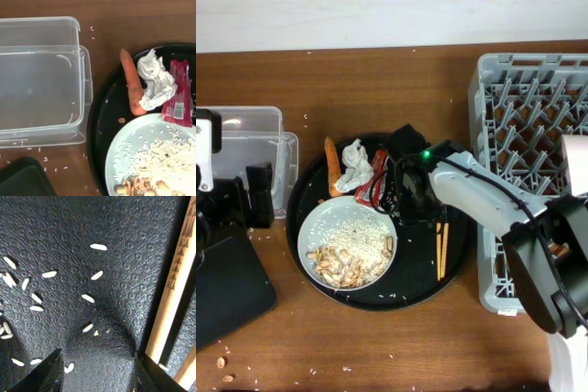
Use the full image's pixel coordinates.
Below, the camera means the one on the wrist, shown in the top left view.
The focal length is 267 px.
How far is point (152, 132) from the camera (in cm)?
46.3
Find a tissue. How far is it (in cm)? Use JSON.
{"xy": [155, 78], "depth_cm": 49.0}
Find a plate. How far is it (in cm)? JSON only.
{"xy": [165, 168], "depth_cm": 43.3}
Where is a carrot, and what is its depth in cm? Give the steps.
Pixel: (131, 78)
Opposite edges: (127, 50), (140, 115)
Size in pixels = √((140 - 127)² + (115 - 50)²) = 66 px
True size ≈ 12.0 cm
Depth = focal length × true size / size in pixels = 267 × 12.0 / 66 = 48.5 cm
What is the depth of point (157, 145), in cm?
45.2
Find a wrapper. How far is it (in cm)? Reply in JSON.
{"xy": [179, 91], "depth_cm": 48.0}
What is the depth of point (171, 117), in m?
0.456
